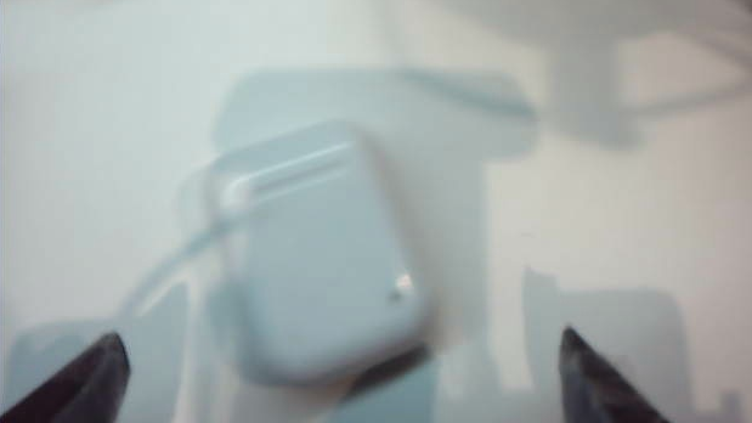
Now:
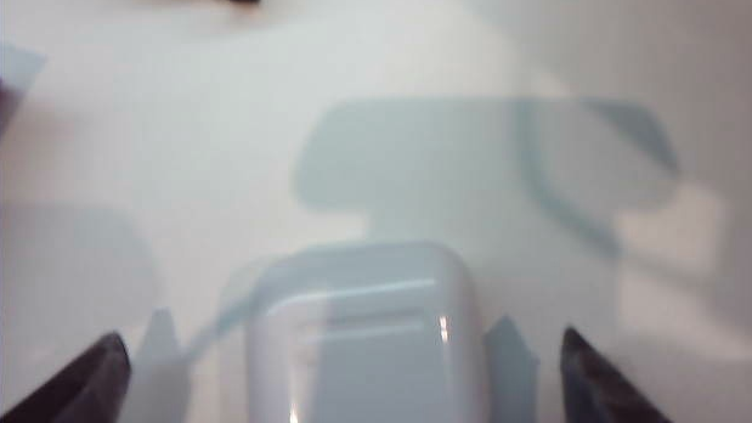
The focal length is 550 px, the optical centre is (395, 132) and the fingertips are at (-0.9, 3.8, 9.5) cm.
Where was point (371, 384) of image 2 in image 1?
[316, 221]
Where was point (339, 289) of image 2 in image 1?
[274, 165]
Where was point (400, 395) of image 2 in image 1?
[338, 223]
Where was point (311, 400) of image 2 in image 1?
[273, 243]
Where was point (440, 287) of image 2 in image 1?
[352, 145]
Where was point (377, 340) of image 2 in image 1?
[313, 190]
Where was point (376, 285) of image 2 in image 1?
[302, 154]
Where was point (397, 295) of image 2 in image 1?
[321, 157]
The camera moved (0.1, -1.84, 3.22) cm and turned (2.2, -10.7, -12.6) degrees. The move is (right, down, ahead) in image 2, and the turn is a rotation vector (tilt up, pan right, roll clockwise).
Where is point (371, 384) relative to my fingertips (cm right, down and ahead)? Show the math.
In image 1: (316, 221)
Lens distortion: small
Without the rotation = (316, 221) rotated by (-2.2, 10.7, 12.6) degrees = (399, 233)
Shift in y = 233 − 384 = -151 px
Pixels from centre = 233 − 132 = 101 px
Depth = (focal length × move down − pixels from centre × move ahead) ÷ shift = (550 × (-1.84) − 101 × 3.22) ÷ (-151) = (-1012 − 325.22) ÷ (-151) = -1337.22 ÷ (-151) = 8.9 cm
Right of the camera = (x − centre x) × depth ÷ focal length = (371 − 395) × 8.9 ÷ 550 = -0.4 cm
Down from the camera = (y − centre y) × depth ÷ focal length = (384 − 132) × 8.9 ÷ 550 = 4.1 cm
From the fingertips = (right, down, depth) − fingertips = (-0.4, 4.1, 8.9) − (-0.9, 3.8, 9.5) = (0.5, 0.3, -0.6) cm
Would closing now pinch that exact spot? yes
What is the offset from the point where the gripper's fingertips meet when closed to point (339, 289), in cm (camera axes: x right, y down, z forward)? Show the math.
In image 1: (274, 165)
Lens distortion: small
Without the rotation = (274, 165) rotated by (-2.2, 10.7, 12.6) degrees = (371, 170)
Shift in y = 170 − 289 = -119 px
Pixels from centre = 170 − 132 = 38 px
Depth = (focal length × move down − pixels from centre × move ahead) ÷ shift = (550 × (-1.84) − 38 × 3.22) ÷ (-119) = (-1012 − 122.36) ÷ (-119) = -1134.36 ÷ (-119) = 9.5 cm
Right of the camera = (x − centre x) × depth ÷ focal length = (339 − 395) × 9.5 ÷ 550 = -1.0 cm
Down from the camera = (y − centre y) × depth ÷ focal length = (289 − 132) × 9.5 ÷ 550 = 2.7 cm
From the fingertips = (right, down, depth) − fingertips = (-1.0, 2.7, 9.5) − (-0.9, 3.8, 9.5) = (-0.1, -1.1, 0.0) cm
Would closing now pinch that exact spot? maybe
